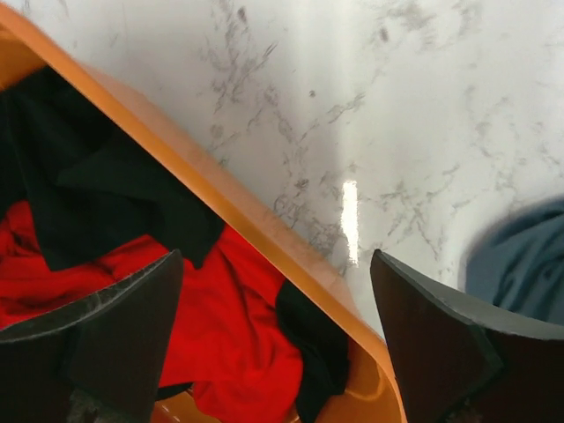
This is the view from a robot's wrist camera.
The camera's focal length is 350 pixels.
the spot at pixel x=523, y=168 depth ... 31.4 centimeters.
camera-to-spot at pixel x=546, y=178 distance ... 31.4 centimeters.
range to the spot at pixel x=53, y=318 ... 8.0 centimeters.
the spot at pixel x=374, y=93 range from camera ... 31.4 centimeters.
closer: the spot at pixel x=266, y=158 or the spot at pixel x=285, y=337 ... The spot at pixel x=285, y=337.
